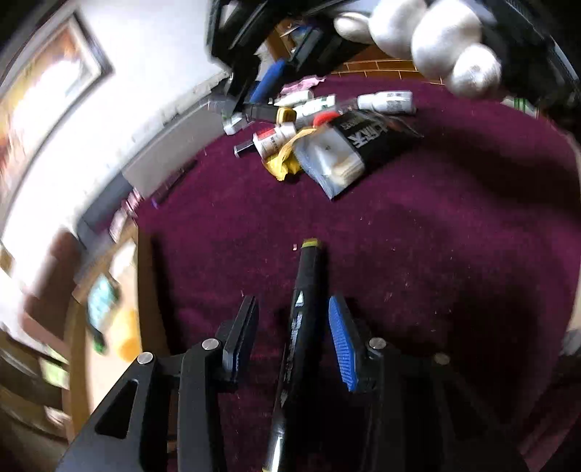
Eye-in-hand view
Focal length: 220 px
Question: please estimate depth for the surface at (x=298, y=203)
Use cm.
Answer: About 20.0 centimeters

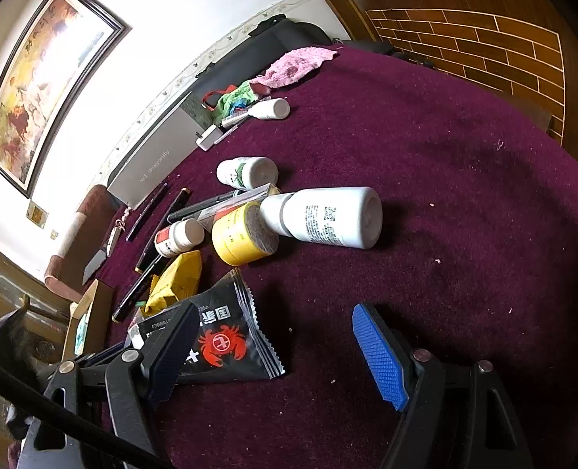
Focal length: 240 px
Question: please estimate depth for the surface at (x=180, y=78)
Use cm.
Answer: About 128.7 centimeters

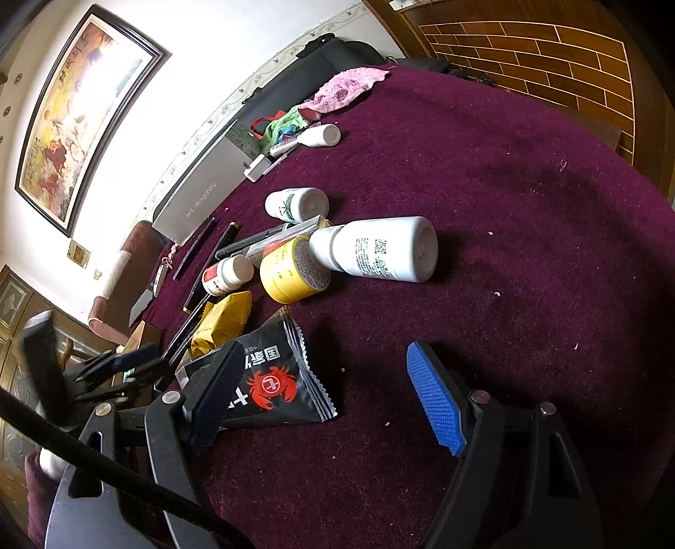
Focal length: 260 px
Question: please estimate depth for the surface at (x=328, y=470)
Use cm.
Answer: About 10.8 centimeters

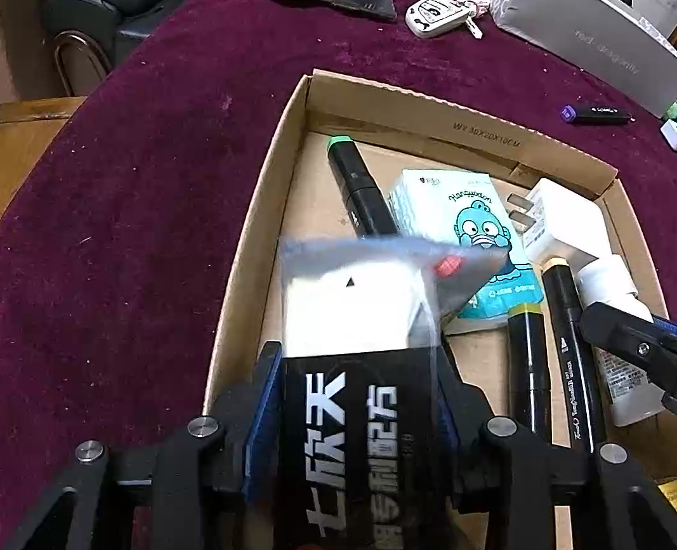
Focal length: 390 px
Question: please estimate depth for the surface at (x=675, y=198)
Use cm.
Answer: About 28.4 centimeters

